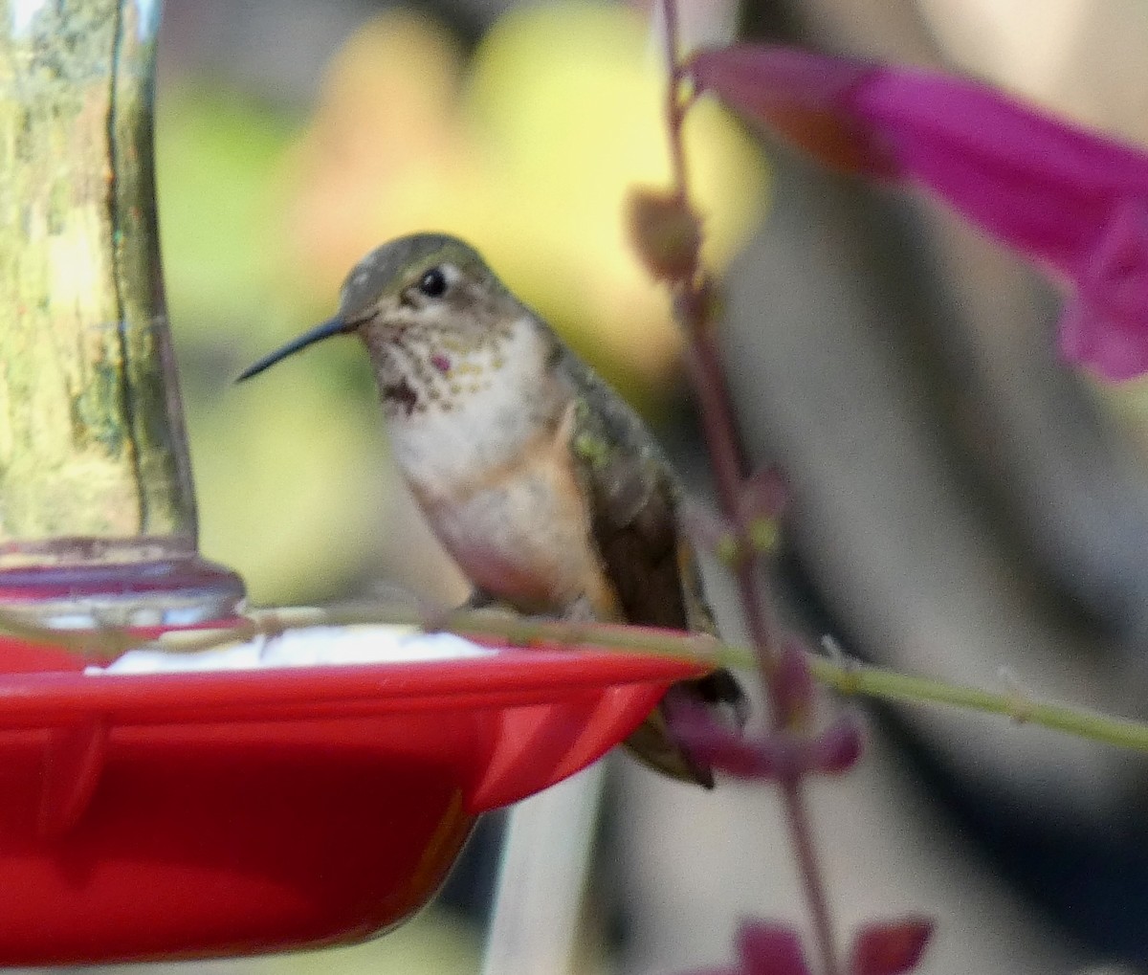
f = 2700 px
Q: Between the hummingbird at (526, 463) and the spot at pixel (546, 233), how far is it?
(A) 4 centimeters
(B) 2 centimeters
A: A
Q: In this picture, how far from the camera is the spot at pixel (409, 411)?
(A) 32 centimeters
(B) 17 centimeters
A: A
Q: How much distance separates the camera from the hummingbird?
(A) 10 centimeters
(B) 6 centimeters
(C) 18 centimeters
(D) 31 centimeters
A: D
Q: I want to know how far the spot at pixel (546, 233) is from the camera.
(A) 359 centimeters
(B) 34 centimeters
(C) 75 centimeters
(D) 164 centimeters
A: B
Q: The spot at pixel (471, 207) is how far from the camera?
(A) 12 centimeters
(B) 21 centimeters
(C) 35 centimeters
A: C
